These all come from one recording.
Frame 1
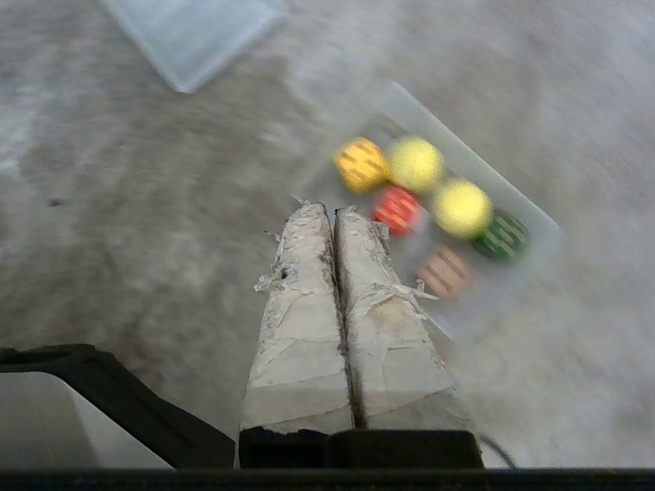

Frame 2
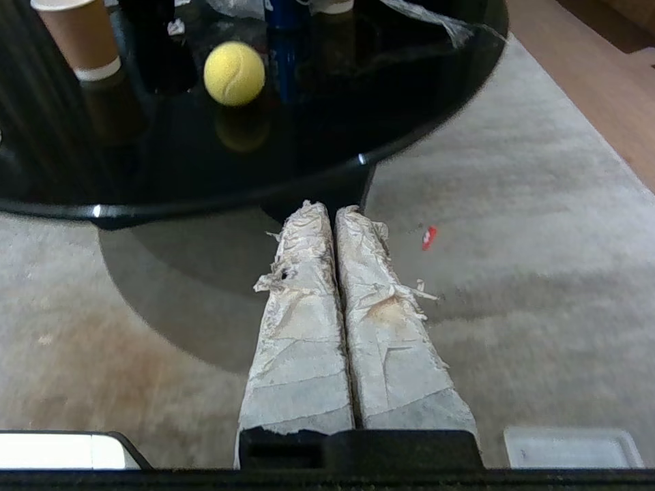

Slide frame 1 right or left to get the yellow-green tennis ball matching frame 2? Left.
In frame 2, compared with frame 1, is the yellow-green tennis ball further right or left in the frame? Left.
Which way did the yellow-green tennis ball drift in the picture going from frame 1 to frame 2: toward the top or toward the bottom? Toward the top.
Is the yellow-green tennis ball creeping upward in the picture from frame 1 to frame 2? Yes.
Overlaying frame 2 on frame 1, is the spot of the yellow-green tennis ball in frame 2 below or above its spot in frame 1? Above.
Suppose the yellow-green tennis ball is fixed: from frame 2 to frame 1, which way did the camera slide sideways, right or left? Left.
